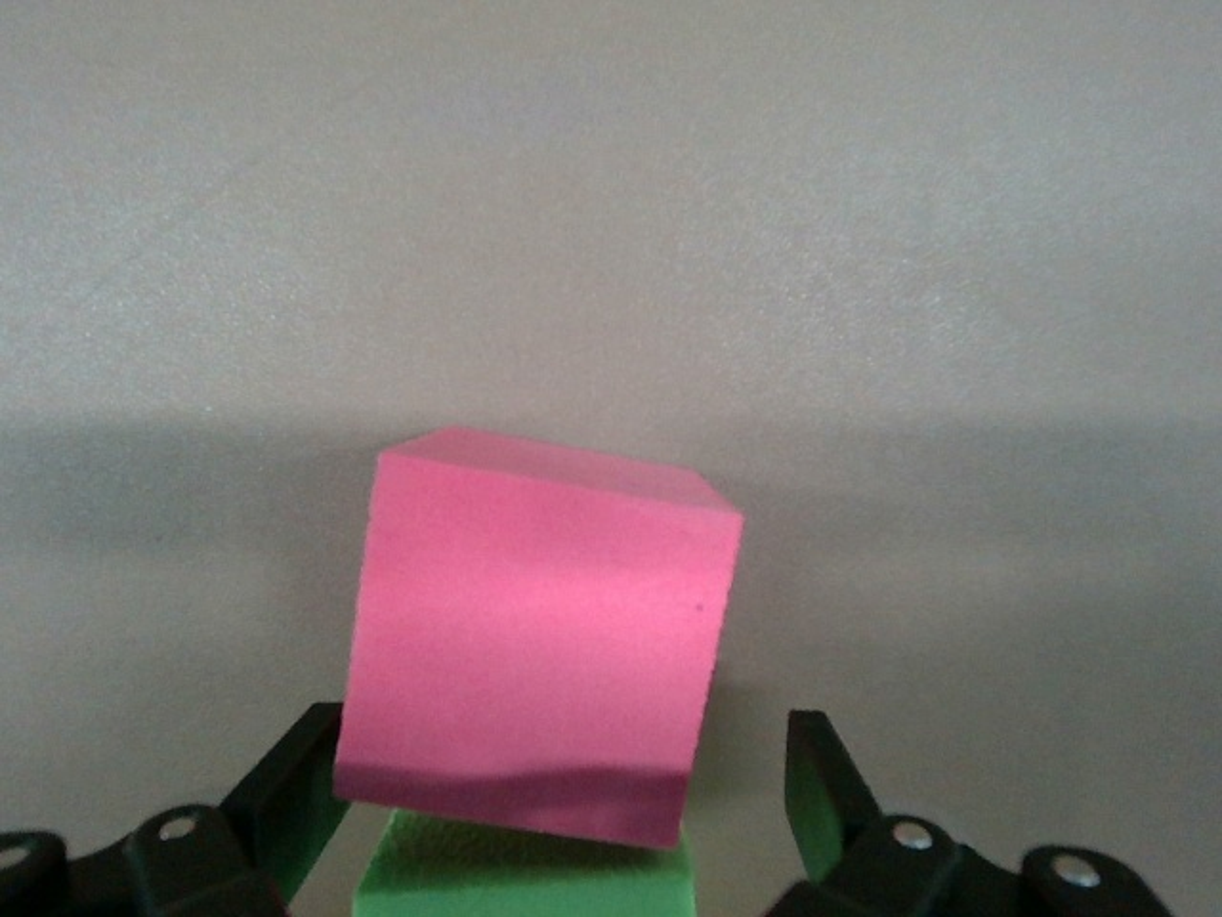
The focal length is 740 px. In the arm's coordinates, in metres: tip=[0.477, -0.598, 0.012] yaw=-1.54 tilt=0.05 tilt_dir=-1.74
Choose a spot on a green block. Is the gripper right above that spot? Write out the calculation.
Green block: at (526, 877)
Going straight down, the gripper lands at: (570, 746)
Offset right in the image: about -0.008 m
Offset up in the image: about -0.005 m
Image right, in the arm's axes = (cos(yaw), sin(yaw)) = (cos(-1.54), sin(-1.54)) = (0.031, -1.000)
Image up, in the arm's axes = (-sin(yaw), cos(yaw)) = (1.000, 0.031)
Move = offset right * image right + offset up * image up = -0.008 * (0.031, -1.000) + (-0.005) * (1.000, 0.031) = (-0.005, 0.008) m
Goal = tip + move = (0.477, -0.598) + (-0.005, 0.008) = (0.472, -0.590) m
Distance to move = sqrt((-0.005)^2 + 0.008^2) = 0.009 m
Lined up (within 0.02 m)? 0.009 < 0.02, so yes
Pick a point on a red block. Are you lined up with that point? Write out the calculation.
Red block: at (537, 648)
Going straight down, the gripper lands at: (570, 746)
Offset right in the image: about -0.004 m
Offset up in the image: about 0.038 m
Image right, in the arm's axes = (cos(yaw), sin(yaw)) = (cos(-1.54), sin(-1.54)) = (0.031, -1.000)
Image up, in the arm's axes = (-sin(yaw), cos(yaw)) = (1.000, 0.031)
Move = offset right * image right + offset up * image up = -0.004 * (0.031, -1.000) + 0.038 * (1.000, 0.031) = (0.038, 0.005) m
Goal = tip + move = (0.477, -0.598) + (0.038, 0.005) = (0.515, -0.593) m
Distance to move = sqrt(0.038^2 + 0.005^2) = 0.038 m
Lined up (within 0.02 m)? 0.038 >= 0.02, so no
